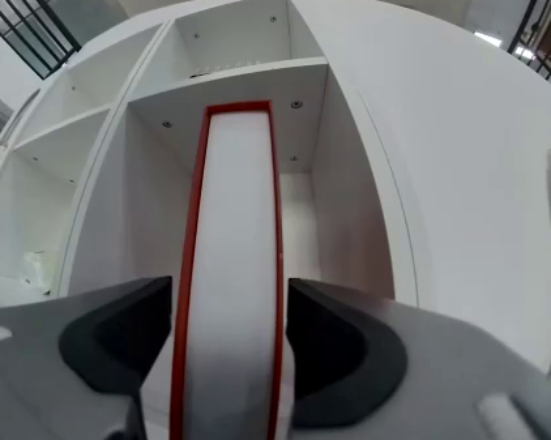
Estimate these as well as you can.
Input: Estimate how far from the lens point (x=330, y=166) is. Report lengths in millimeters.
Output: 236
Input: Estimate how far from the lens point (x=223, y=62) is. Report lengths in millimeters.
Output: 376
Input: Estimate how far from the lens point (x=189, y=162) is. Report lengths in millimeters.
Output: 330
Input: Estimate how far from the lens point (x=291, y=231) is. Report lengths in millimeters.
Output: 367
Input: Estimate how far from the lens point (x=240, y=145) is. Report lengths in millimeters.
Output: 85
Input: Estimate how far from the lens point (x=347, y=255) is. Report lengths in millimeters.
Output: 202
